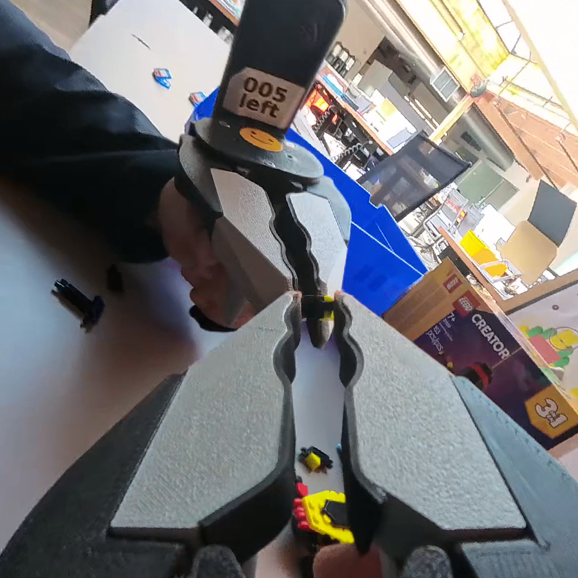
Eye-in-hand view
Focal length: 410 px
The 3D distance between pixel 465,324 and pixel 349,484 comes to 330 millimeters.
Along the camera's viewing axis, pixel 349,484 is 73 millimeters out.
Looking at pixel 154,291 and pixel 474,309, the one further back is pixel 474,309.
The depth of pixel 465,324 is 366 millimeters.
